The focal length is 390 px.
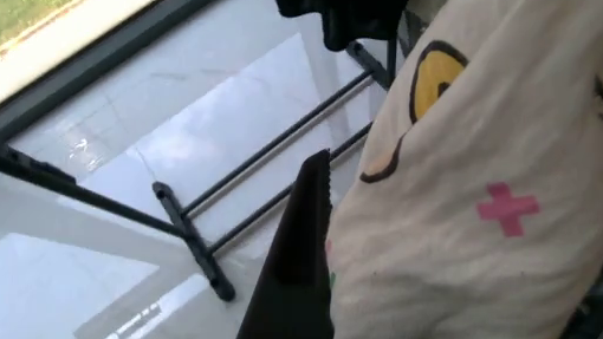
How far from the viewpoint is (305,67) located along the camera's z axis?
1.011 metres

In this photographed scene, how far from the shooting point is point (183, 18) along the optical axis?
110.3 cm

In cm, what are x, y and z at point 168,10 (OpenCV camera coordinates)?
(-36.2, -43.7, 108.3)

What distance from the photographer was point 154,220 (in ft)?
2.478

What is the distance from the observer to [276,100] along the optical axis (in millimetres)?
996

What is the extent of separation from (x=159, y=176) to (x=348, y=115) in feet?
1.608

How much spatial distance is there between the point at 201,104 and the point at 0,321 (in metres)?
0.666

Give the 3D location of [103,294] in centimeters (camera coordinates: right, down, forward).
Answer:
(-44.1, 28.1, 87.6)

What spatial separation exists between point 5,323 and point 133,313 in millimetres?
287

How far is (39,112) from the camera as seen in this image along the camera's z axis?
3.405 feet

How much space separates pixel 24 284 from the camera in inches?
35.49

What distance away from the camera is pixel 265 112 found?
98.9 centimetres

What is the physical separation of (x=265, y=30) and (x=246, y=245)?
1.897 feet

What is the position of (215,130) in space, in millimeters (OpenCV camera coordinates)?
(-214, -98, 990)

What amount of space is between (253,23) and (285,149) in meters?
0.381

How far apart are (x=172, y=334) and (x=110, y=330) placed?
0.137 meters

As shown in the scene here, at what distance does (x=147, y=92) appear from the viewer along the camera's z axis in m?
1.045

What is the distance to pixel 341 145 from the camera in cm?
94.1
